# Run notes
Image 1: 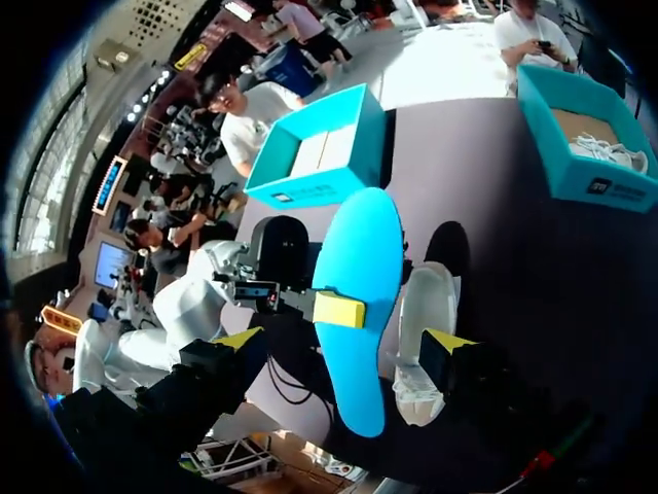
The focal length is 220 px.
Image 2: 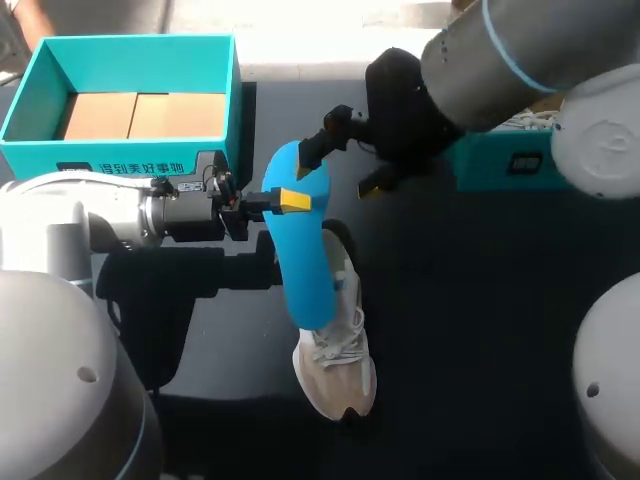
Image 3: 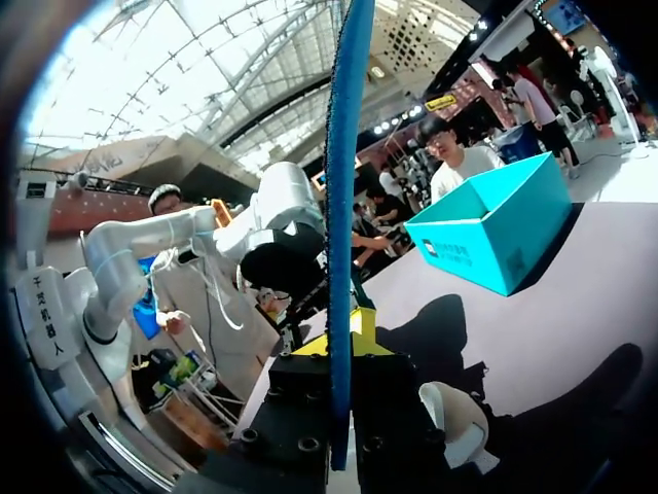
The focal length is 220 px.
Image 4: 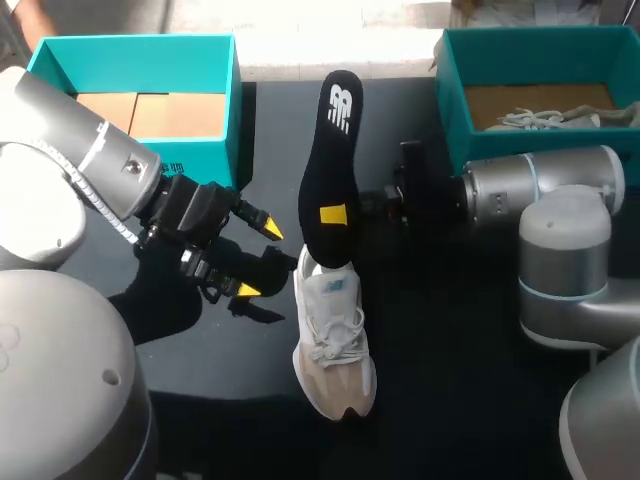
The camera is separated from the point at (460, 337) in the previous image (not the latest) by 28 centimetres.
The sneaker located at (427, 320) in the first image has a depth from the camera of 30 centimetres.
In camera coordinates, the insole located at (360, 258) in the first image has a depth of 18 centimetres.
